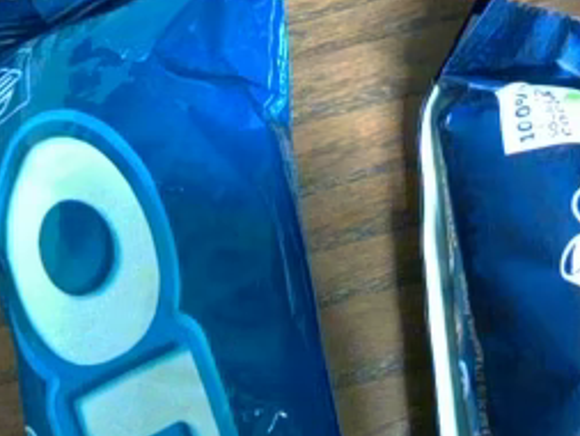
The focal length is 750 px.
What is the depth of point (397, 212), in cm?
13.1
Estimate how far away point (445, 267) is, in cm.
12.0
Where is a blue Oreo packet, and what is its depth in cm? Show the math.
Position in the image: (118, 72)
Opposite edges: (18, 346), (314, 309)
Span in the image = sqrt((314 - 18)^2 + (346 - 309)^2) = 298 px
True span: about 3.8 cm
Distance = focal length * true span / span in the image = 750 * 3.8 / 298 = 9.6 cm
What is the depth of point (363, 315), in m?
0.13
